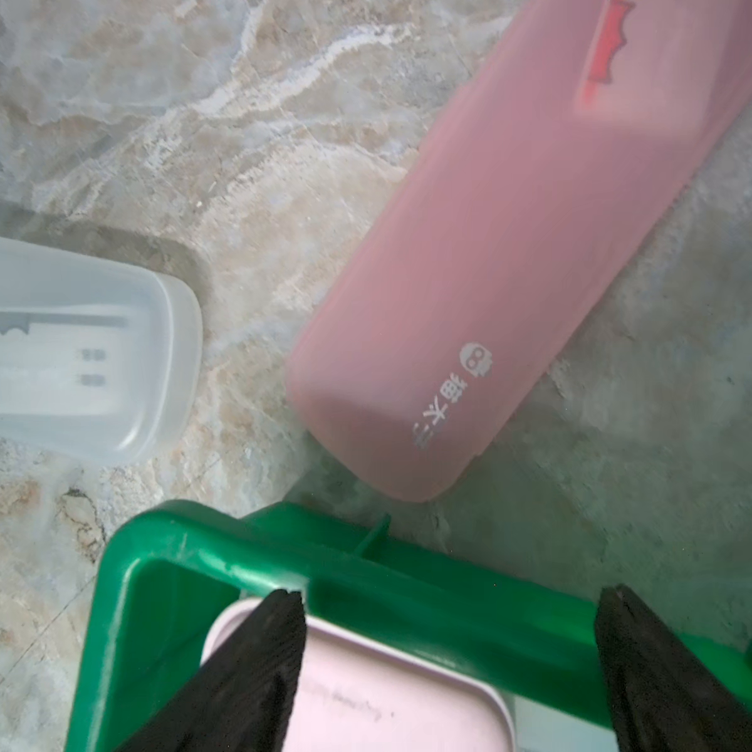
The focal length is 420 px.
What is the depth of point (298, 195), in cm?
16.0
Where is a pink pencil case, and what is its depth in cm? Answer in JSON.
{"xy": [567, 145], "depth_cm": 14.2}
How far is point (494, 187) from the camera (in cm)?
14.7
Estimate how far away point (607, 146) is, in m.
0.14
